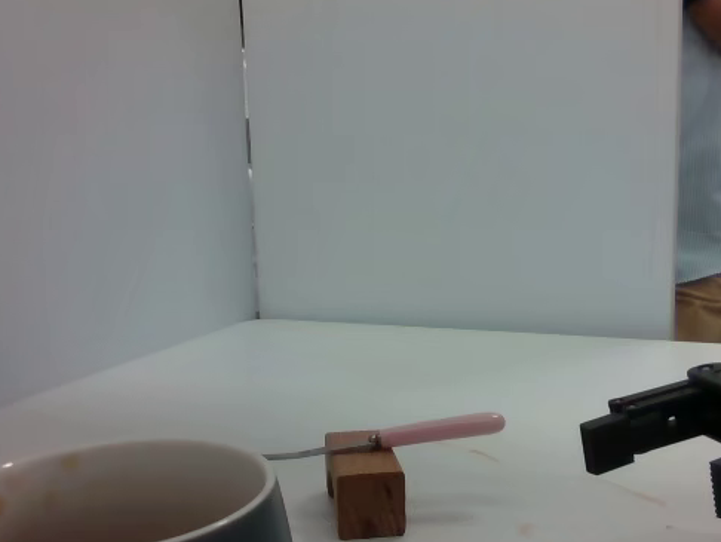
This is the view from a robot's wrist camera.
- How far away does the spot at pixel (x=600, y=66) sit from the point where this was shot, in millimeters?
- Around 766 mm
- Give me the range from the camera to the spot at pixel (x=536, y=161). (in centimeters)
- Around 80.0 cm
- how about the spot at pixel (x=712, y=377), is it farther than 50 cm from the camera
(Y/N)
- N
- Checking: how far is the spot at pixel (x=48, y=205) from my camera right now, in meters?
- Around 0.680 m
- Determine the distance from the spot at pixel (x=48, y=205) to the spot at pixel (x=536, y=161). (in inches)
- Around 16.1 in
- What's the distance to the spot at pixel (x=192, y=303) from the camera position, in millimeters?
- Around 847 mm
